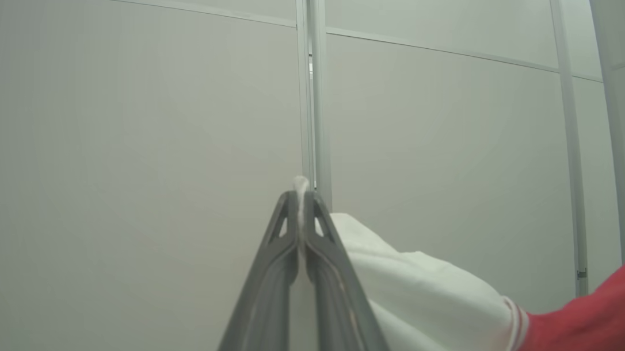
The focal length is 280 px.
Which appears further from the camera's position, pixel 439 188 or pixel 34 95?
pixel 439 188

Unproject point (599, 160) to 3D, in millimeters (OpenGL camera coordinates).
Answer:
(1037, 54, -1005)

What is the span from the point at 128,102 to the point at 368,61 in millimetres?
590

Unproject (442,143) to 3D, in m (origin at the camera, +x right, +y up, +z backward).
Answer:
(0.378, 0.093, -0.834)

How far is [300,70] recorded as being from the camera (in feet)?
2.329

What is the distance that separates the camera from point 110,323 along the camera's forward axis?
0.513 meters

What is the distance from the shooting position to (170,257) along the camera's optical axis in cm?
56.4

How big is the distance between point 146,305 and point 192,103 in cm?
43.0

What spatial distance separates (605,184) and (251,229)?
4.027 feet

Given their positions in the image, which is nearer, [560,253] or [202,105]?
[202,105]

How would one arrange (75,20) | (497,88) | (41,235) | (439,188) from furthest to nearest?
1. (497,88)
2. (439,188)
3. (75,20)
4. (41,235)

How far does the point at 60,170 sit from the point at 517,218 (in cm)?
122.7

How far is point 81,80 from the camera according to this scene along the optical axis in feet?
1.771

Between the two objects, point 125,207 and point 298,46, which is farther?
point 298,46

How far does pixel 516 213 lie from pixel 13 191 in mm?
1292

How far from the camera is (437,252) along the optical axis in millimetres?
802

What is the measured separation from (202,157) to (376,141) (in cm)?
43.8

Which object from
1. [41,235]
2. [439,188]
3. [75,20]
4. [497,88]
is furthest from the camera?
[497,88]

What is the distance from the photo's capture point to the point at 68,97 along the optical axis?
1.736 feet

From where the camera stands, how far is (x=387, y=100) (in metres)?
0.780

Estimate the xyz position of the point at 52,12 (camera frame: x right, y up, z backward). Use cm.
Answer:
(-52.4, 33.0, -53.2)

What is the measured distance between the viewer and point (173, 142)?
59.2cm

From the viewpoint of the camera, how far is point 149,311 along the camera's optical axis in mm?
539
